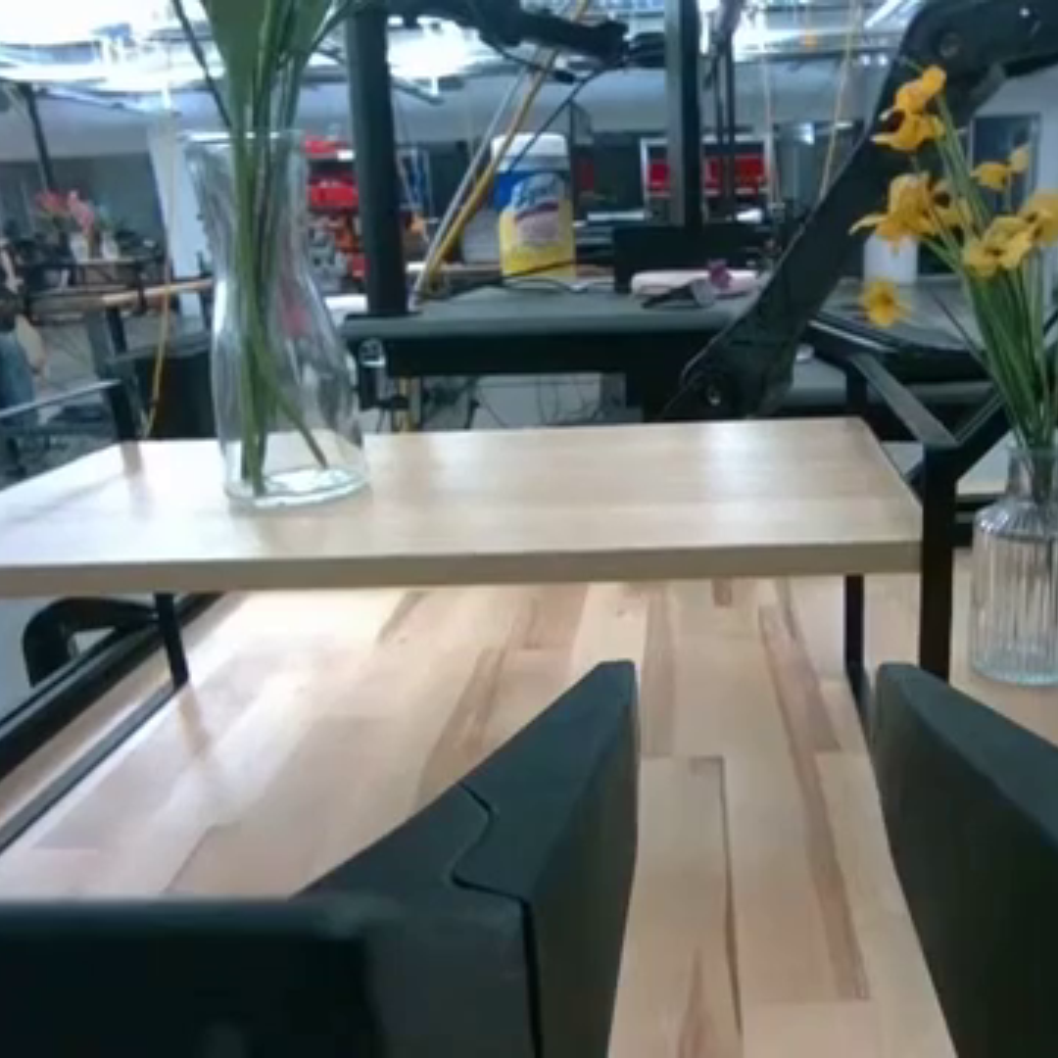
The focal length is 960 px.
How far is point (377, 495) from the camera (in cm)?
39.8
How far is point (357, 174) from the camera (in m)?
1.097
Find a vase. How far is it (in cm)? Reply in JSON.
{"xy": [1027, 530], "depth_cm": 52.1}
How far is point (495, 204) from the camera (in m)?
1.443
